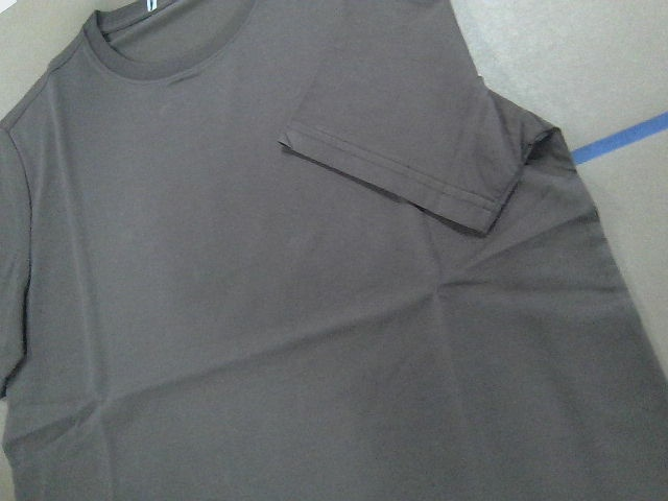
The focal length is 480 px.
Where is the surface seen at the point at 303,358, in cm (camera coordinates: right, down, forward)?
(-2.3, 7.9, 34.7)

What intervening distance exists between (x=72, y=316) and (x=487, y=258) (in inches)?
13.66

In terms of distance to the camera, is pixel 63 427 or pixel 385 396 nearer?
pixel 385 396

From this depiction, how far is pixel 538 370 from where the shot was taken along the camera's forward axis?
29.6 centimetres

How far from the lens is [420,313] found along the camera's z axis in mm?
326

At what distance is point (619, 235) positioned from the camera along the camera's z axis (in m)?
0.299

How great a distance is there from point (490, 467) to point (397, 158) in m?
0.213

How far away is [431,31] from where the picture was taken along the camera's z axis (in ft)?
1.181

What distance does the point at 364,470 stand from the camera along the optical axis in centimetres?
31.9

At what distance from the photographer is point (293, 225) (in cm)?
36.8

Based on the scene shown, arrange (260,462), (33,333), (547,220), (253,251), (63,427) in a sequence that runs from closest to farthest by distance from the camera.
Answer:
(547,220)
(260,462)
(253,251)
(63,427)
(33,333)

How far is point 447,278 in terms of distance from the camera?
0.324 meters

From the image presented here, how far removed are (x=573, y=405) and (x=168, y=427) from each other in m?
0.286

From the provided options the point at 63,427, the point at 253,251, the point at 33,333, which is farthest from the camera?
the point at 33,333

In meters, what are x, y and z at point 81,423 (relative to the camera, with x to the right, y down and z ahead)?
(-0.208, 0.143, 0.395)

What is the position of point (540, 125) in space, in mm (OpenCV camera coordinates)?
(134, -81, 315)

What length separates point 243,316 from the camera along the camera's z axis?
36.8 cm

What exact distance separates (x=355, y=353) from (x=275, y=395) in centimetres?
6.8

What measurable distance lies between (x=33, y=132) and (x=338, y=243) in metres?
0.342

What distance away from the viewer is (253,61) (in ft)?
1.340

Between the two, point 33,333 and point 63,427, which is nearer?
point 63,427

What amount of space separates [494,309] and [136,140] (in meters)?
0.334

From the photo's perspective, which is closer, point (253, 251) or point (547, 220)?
point (547, 220)
